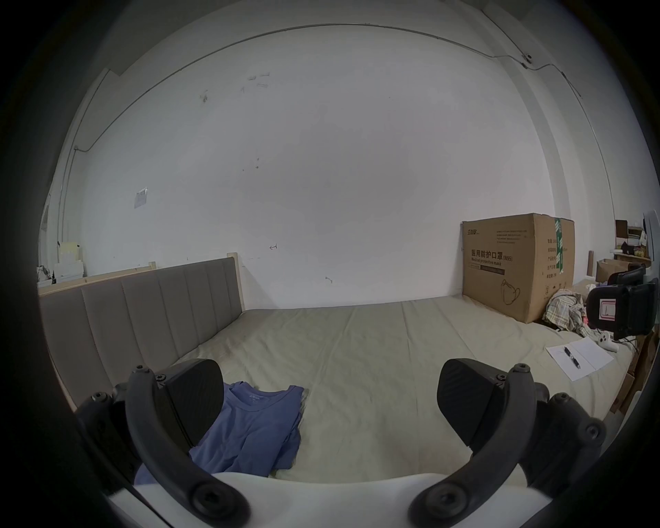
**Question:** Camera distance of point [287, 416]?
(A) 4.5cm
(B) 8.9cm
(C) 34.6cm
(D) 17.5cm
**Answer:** C

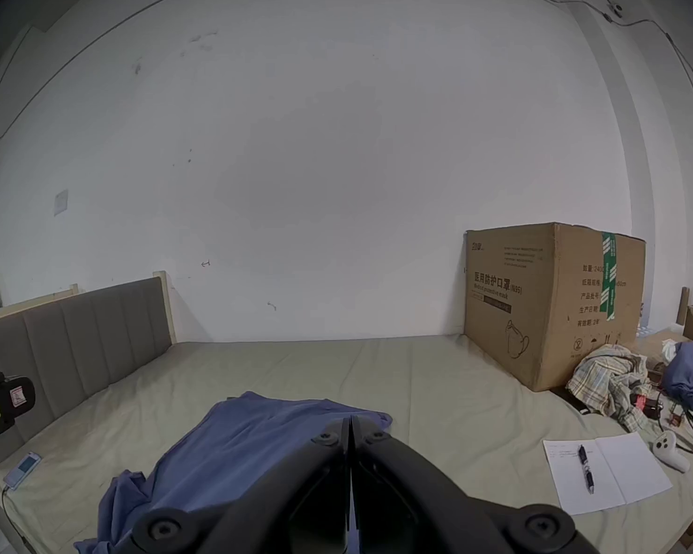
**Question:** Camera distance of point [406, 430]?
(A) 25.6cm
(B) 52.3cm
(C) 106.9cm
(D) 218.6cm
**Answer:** B

